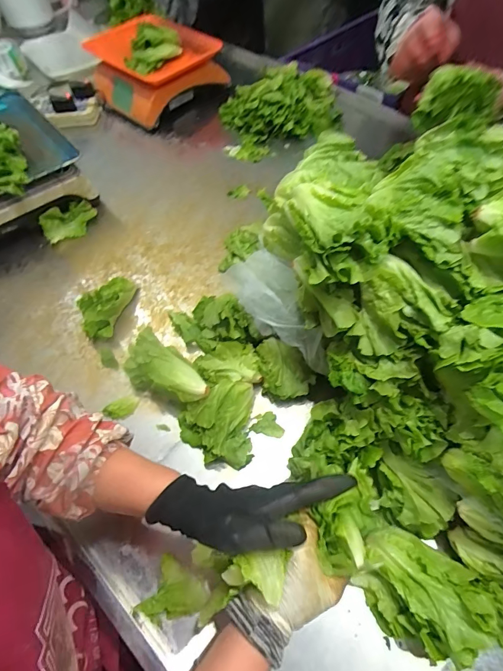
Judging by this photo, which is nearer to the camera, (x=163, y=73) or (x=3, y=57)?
(x=163, y=73)

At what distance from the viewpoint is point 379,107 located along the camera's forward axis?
0.897 metres

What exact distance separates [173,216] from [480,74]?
0.543 meters

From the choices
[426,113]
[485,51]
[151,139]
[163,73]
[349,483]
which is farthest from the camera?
[151,139]

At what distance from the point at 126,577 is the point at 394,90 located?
1093mm

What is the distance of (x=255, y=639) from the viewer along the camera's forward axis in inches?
11.69

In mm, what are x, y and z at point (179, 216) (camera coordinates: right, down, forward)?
(-149, -245, 762)

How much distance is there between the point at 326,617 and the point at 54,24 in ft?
5.130

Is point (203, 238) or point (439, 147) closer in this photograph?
point (439, 147)

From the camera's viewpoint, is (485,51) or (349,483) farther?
(485,51)

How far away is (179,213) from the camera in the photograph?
76.5 centimetres

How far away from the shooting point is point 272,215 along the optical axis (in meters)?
0.498

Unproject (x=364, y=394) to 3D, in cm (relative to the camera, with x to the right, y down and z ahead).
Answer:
(12.6, 6.6, 41.4)

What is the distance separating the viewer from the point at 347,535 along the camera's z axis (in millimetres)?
312

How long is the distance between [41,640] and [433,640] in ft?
1.214

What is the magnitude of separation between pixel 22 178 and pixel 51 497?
54.7 cm

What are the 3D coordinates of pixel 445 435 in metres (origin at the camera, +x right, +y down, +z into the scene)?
(0.205, 0.105, 0.391)

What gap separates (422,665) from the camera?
1.305 ft

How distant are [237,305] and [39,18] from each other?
117.2 cm

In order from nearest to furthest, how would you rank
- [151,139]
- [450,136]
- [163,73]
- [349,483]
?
1. [349,483]
2. [450,136]
3. [163,73]
4. [151,139]

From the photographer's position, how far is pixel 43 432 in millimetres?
342

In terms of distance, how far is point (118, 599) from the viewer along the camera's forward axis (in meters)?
0.422

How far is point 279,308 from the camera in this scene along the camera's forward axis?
47.9 cm
